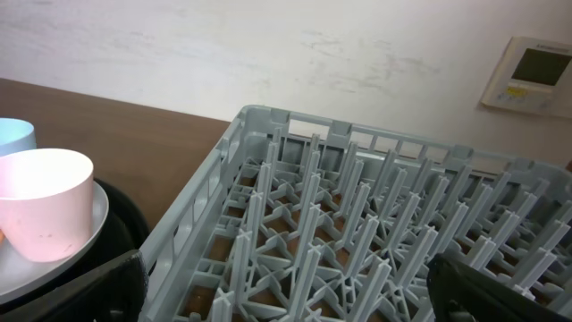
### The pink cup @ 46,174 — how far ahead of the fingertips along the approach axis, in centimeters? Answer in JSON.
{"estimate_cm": 17.3}

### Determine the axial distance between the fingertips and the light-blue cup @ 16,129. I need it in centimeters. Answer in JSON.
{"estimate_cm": 20.6}

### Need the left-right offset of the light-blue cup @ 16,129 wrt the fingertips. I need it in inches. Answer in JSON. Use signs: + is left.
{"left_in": 10.8}

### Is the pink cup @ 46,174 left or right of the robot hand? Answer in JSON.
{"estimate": "left"}

